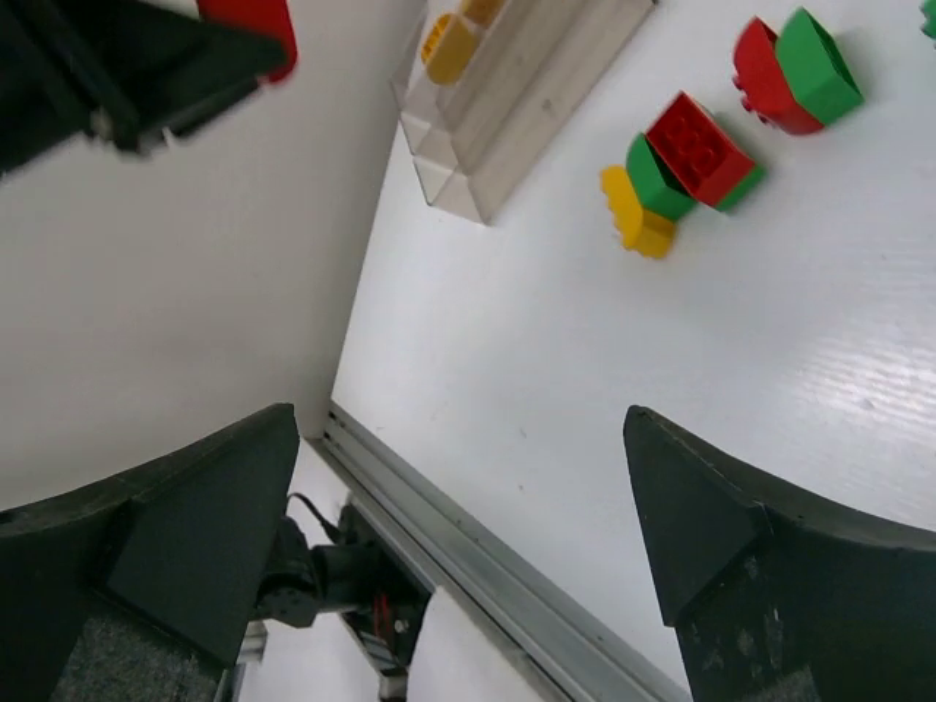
If the yellow lego seen at <648, 234> were nudged slightly to the right in the image, would the gap between it and the green lego seen at <813, 66> in the photo shrink? yes
For someone opposite the camera, to bring the green lego seen at <813, 66> closer to the yellow lego seen at <648, 234>, should I say move it to your right or left? right
